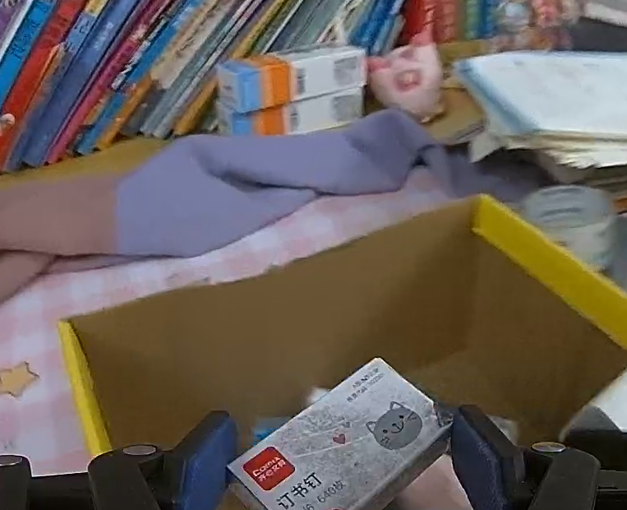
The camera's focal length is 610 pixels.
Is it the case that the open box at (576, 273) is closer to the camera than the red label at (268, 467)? No.
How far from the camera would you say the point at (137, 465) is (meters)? About 0.098 meters.
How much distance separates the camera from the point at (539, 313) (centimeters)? About 31.9 centimeters.
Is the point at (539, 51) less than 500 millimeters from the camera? No.
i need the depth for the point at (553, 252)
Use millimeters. About 297 millimeters.
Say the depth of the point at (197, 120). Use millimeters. About 637 millimeters.
